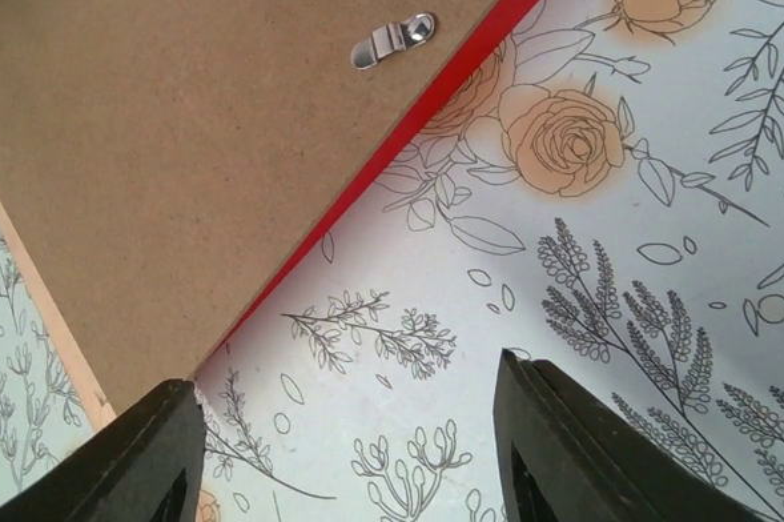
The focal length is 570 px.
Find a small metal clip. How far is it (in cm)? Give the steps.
Position in the image: (398, 36)
Opposite edges: (351, 58), (435, 20)
Size in pixels = √((435 - 351)² + (58 - 20)²) = 92 px
Actual size ≈ 2.4 cm
Distance from the camera = focal length · actual size / size in pixels = 570 · 2.4 / 92 = 14.9 cm
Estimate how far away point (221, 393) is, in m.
0.189
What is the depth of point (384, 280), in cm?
16.4
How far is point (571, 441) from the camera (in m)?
0.067
